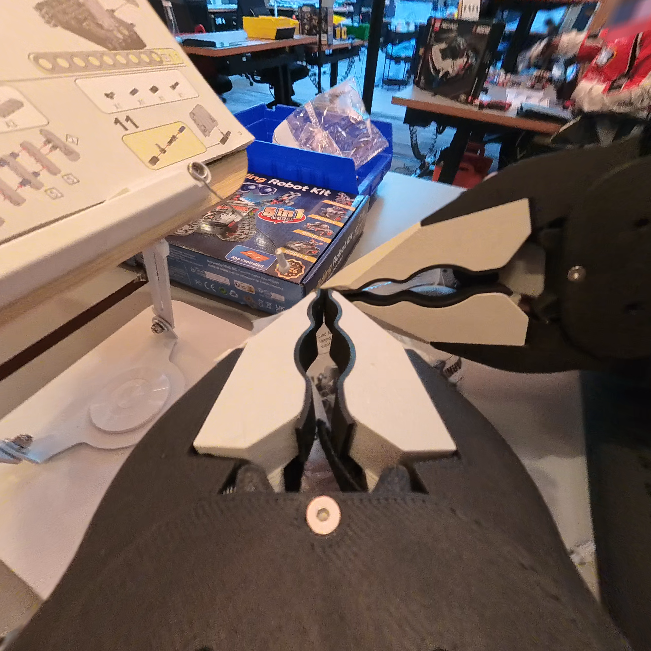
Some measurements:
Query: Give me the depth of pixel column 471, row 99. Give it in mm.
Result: That's 1257 millimeters.
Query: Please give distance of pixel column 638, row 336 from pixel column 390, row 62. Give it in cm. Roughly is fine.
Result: About 601 centimeters apart.
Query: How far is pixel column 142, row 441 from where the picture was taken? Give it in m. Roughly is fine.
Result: The depth is 0.07 meters.
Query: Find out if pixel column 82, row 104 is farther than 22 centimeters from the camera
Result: no
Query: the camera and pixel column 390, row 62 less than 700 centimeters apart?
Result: yes
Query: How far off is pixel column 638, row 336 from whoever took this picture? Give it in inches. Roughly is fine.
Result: It's 4 inches away.
